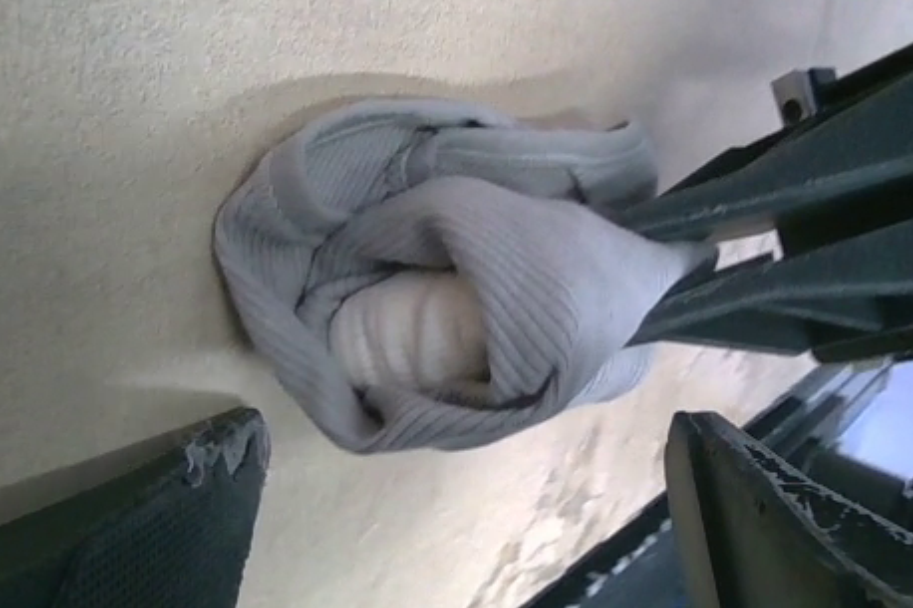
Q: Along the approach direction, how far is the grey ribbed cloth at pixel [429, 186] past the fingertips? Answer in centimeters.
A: 2.5 centimeters
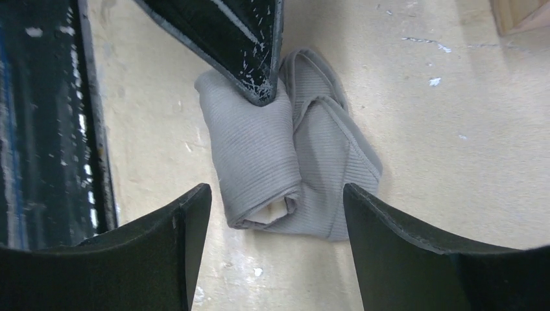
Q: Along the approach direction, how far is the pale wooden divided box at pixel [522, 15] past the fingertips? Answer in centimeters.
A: 7.3 centimeters
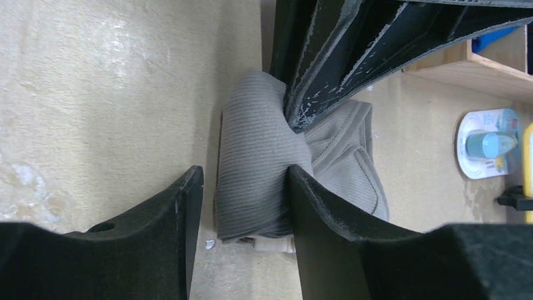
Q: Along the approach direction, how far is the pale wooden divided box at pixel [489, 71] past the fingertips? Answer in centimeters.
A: 11.0 centimeters
